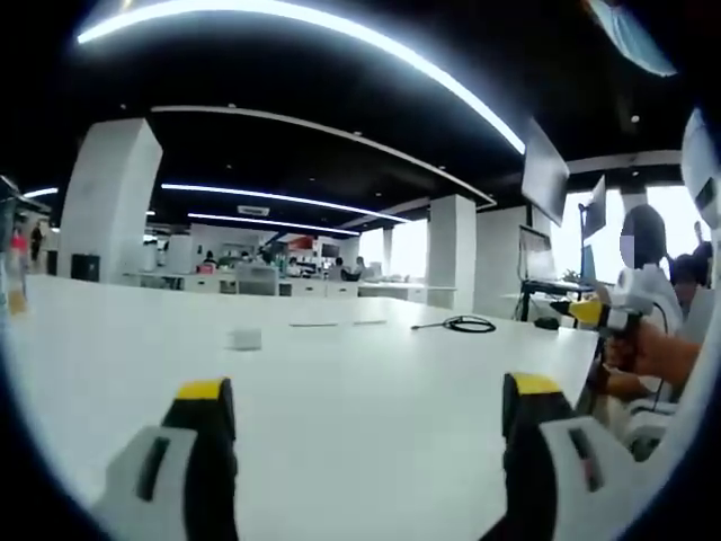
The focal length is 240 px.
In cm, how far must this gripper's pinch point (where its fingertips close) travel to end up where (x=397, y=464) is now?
10.4

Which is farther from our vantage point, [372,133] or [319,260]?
[319,260]

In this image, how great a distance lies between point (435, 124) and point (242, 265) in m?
2.852

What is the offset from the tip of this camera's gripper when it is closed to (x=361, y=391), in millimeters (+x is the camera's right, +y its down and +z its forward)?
(-2, 100, 142)

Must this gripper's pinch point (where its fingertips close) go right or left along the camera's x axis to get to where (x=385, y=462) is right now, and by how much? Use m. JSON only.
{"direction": "right", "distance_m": 0.019}

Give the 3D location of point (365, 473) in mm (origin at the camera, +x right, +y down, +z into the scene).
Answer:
(1, 148, 125)

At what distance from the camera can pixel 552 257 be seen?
3.006ft

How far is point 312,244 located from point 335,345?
610.9cm

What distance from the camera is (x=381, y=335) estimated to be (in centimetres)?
55.7

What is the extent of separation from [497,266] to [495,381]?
534.1 centimetres

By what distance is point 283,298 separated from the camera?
1085mm

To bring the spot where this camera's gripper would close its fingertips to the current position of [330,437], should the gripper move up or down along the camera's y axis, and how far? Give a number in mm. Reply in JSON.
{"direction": "down", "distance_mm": 96}

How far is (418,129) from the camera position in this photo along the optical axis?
8.972 feet

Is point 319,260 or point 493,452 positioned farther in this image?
point 319,260

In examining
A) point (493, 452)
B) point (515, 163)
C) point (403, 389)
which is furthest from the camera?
point (515, 163)

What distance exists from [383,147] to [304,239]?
3.859m

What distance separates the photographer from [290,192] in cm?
492.4

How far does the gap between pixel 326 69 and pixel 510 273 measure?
4981mm

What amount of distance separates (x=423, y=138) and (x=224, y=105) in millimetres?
2662

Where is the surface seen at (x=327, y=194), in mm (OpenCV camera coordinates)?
(-841, -1686, 5078)

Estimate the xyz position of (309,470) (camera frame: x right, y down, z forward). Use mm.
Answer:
(-40, 146, 122)

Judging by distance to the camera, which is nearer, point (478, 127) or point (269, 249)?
point (478, 127)

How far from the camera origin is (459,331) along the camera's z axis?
61.2 centimetres

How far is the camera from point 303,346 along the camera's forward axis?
1.396 feet

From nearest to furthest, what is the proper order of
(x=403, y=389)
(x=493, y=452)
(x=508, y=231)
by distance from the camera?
1. (x=493, y=452)
2. (x=403, y=389)
3. (x=508, y=231)

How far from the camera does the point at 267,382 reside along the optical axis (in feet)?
0.848

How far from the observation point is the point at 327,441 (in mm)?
163
